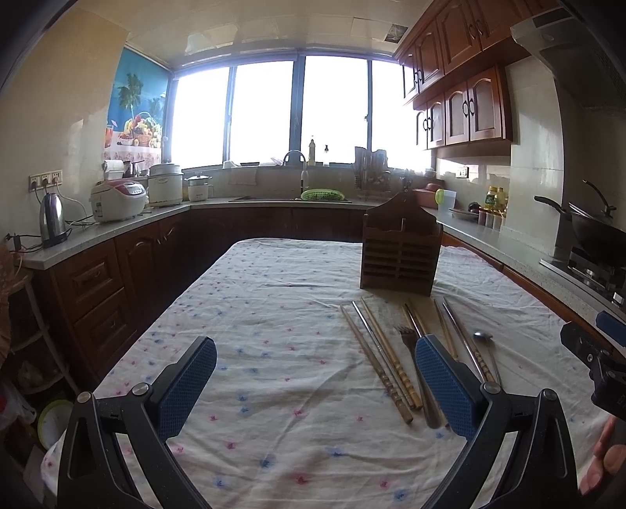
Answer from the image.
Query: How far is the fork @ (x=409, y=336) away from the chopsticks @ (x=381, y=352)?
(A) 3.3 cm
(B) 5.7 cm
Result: (B)
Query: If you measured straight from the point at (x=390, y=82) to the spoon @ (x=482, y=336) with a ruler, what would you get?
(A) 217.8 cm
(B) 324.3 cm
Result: (A)
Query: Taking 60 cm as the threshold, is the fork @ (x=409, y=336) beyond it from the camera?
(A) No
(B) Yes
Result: (A)
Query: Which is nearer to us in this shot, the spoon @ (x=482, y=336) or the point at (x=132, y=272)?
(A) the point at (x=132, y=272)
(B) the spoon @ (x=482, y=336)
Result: (B)
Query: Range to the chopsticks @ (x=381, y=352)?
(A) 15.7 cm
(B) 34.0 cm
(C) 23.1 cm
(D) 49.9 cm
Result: (B)
